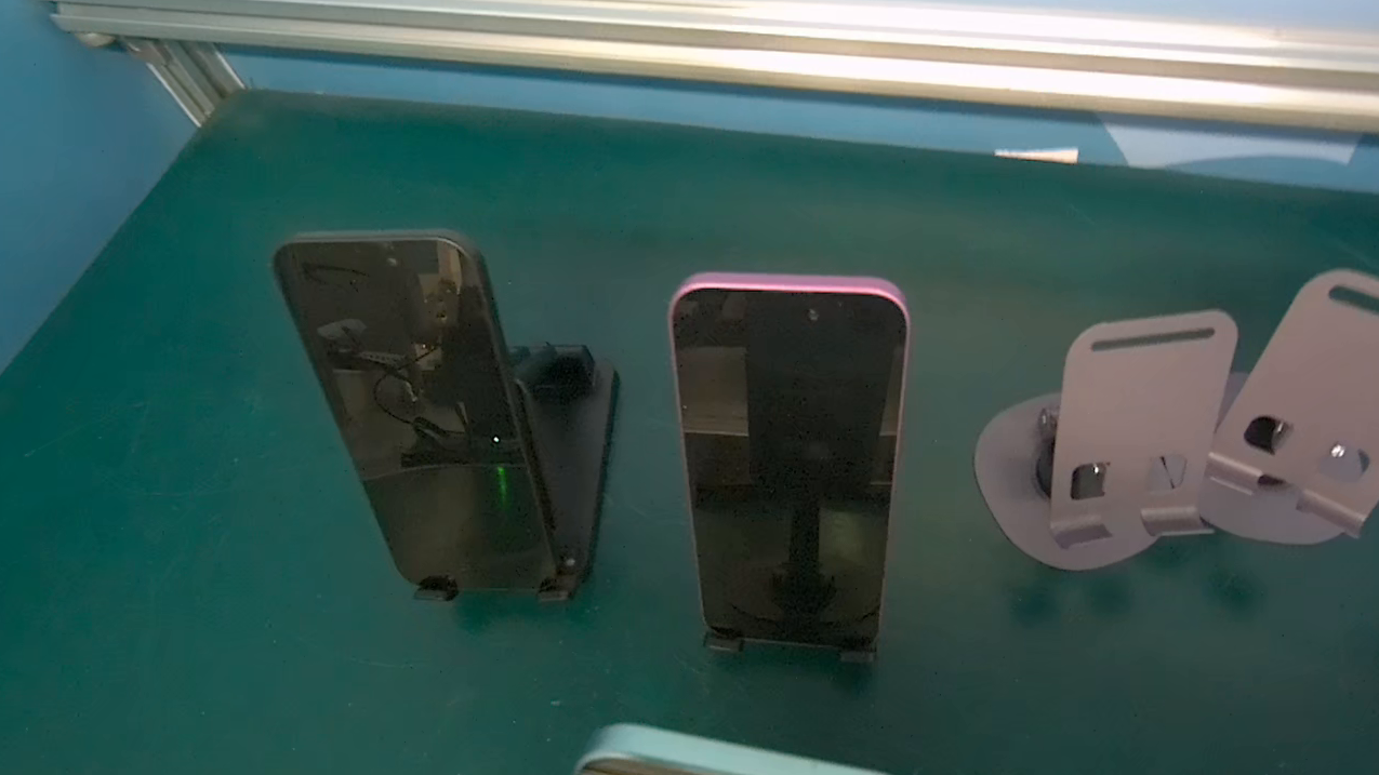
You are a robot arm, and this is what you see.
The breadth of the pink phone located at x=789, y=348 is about 69 mm.
